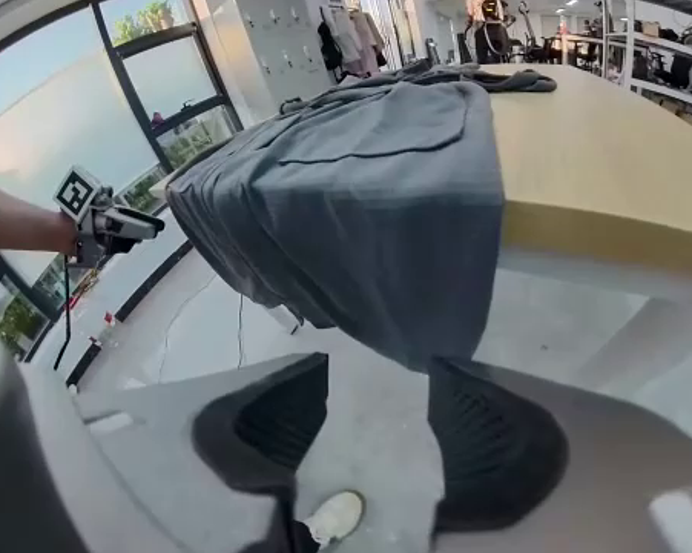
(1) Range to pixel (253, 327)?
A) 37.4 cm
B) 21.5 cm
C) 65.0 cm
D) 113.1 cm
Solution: D)
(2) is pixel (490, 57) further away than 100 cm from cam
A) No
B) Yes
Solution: B)
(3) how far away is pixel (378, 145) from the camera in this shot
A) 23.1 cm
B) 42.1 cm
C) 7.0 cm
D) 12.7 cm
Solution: D)
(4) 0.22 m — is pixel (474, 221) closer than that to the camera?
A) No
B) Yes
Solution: B)
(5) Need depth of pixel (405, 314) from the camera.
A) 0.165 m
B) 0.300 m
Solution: A)
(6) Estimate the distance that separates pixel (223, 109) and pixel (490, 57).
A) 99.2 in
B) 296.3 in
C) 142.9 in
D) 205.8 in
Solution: C)
